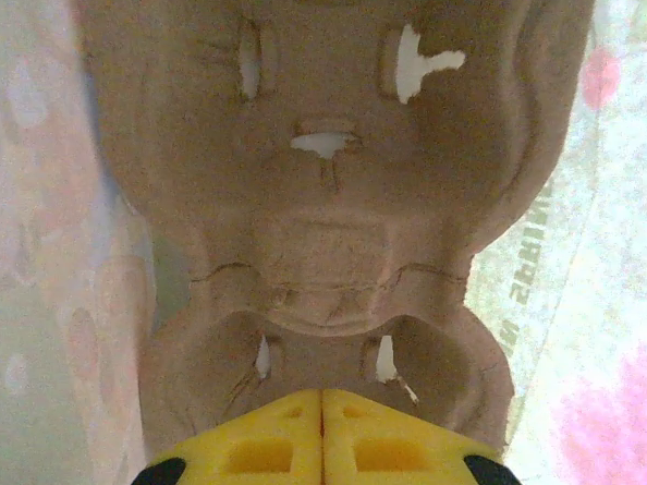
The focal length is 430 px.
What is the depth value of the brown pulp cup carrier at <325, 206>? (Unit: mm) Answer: The depth is 100 millimetres.
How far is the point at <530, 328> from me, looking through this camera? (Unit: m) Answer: I'd say 0.175 metres.
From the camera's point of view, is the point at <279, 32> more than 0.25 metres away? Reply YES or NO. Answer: NO
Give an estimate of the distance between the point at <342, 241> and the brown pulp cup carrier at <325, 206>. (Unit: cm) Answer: Around 0.9 centimetres.
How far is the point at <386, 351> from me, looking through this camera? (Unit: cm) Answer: About 16.7 centimetres from the camera.
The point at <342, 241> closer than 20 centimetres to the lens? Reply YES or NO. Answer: YES
